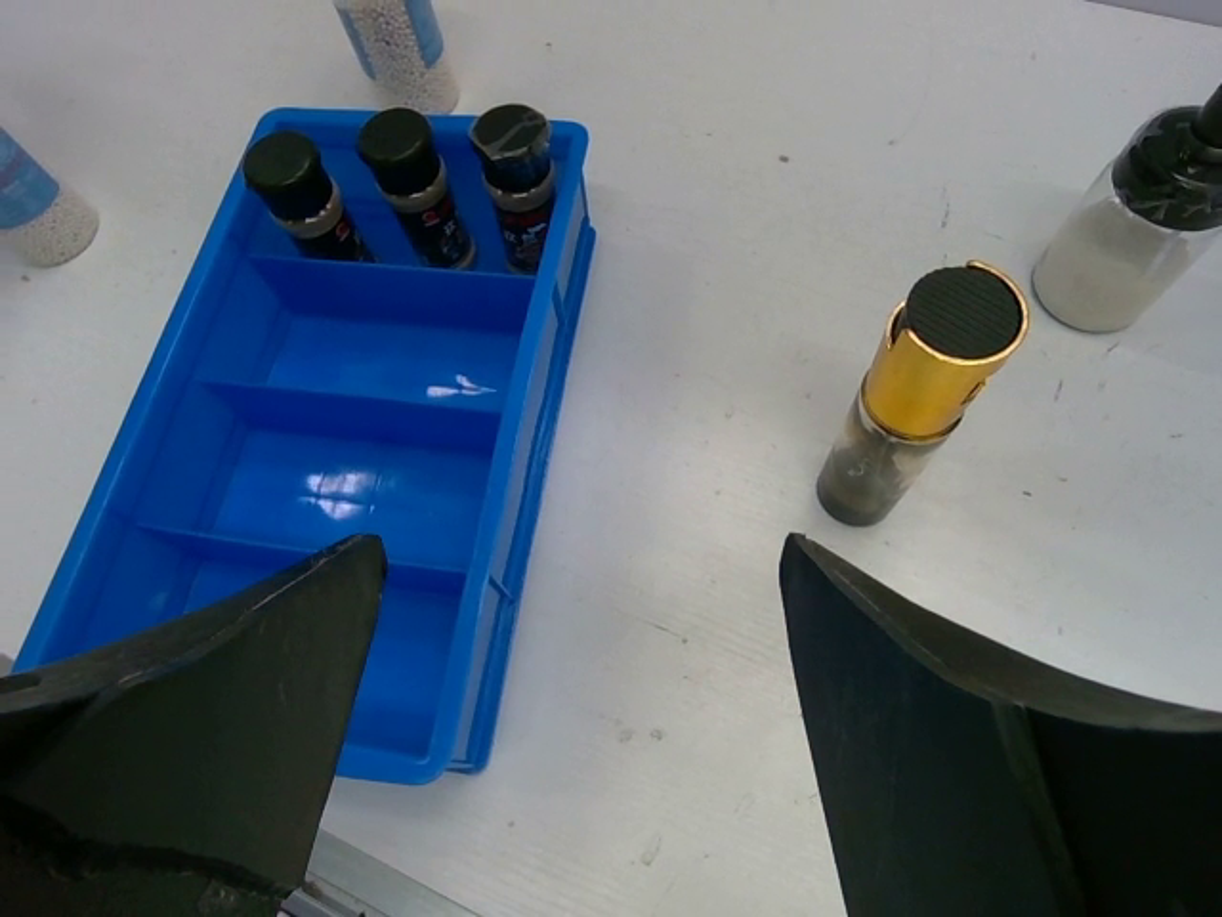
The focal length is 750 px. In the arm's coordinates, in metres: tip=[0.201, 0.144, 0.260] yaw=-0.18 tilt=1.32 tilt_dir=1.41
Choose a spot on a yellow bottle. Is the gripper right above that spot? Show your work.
Yellow bottle: pixel (927, 392)
Spot straight below the gripper: (644, 709)
Gap right in the image ≈ 0.111 m
Gap up in the image ≈ 0.090 m
Image right, in the arm's axes = (cos(yaw), sin(yaw)) = (cos(-0.18), sin(-0.18)) = (0.984, -0.179)
Image up, in the arm's axes = (-sin(yaw), cos(yaw)) = (0.179, 0.984)
Move = gap right × image right + gap up × image up = 0.111 × (0.984, -0.179) + 0.090 × (0.179, 0.984) = (0.125, 0.069) m
Target = tip + move = (0.201, 0.144) + (0.125, 0.069) = (0.326, 0.213) m
Distance to move = √(0.125² + 0.069²) = 0.143 m
Lined up (within 0.02 m)? 0.143 ≥ 0.02, so no
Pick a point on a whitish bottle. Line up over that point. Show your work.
Whitish bottle: pixel (1137, 218)
Spot straight below the gripper: (644, 709)
Gap right in the image ≈ 0.251 m
Gap up in the image ≈ 0.218 m
Image right, in the arm's axes = (cos(yaw), sin(yaw)) = (cos(-0.18), sin(-0.18)) = (0.984, -0.179)
Image up, in the arm's axes = (-sin(yaw), cos(yaw)) = (0.179, 0.984)
Move = gap right × image right + gap up × image up = 0.251 × (0.984, -0.179) + 0.218 × (0.179, 0.984) = (0.286, 0.170) m
Target = tip + move = (0.201, 0.144) + (0.286, 0.170) = (0.487, 0.314) m
Distance to move = √(0.286² + 0.170²) = 0.333 m
Lined up already (within 0.02 m)? 0.333 ≥ 0.02, so no
